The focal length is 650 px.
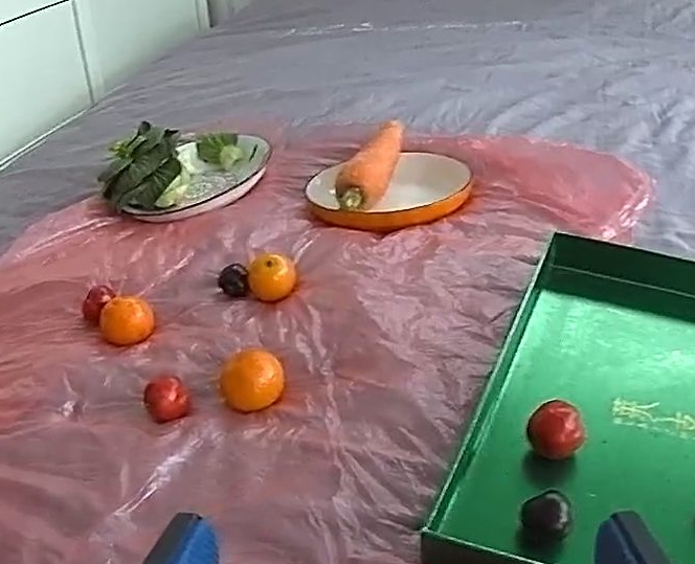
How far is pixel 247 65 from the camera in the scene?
1.164m

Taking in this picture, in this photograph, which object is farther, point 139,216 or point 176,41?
point 176,41

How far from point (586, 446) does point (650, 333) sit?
4.98 inches

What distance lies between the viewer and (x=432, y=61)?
1066mm

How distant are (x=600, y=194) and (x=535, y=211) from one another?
6.4 centimetres

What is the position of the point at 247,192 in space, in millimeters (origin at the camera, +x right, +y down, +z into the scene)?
(-113, -103, 721)

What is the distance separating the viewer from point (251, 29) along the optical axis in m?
1.435

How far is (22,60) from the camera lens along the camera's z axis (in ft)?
4.301

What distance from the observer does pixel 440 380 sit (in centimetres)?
41.1

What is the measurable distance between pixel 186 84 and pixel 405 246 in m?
0.706

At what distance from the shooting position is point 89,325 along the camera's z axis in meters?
0.529

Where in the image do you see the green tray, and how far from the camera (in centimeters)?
(646, 320), 44.7 centimeters

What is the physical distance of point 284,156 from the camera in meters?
0.768

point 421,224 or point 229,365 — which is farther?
point 421,224

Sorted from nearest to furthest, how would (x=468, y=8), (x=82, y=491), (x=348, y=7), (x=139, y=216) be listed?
(x=82, y=491), (x=139, y=216), (x=468, y=8), (x=348, y=7)

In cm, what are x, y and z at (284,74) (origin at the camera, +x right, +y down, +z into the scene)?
(-11.3, -35.9, 107.3)

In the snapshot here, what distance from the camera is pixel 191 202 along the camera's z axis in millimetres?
728

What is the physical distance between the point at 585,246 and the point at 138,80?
1009 mm
